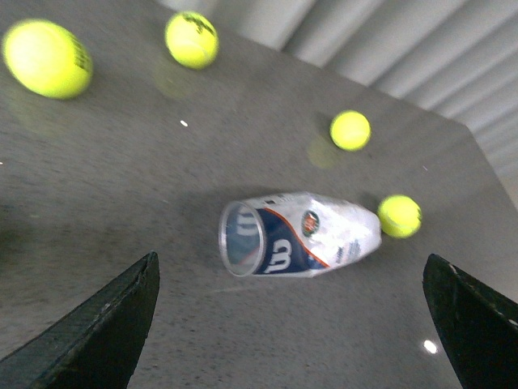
Q1. Looking at the picture, what's the actual width of the can at (301, 234)? [inches] Round it. Answer in a sentence.
A1. It measures about 4 inches.

Q2. Camera-to-can at (301, 234) range? [inches] Round it. Tell me briefly.
A2. Looks like 14 inches.

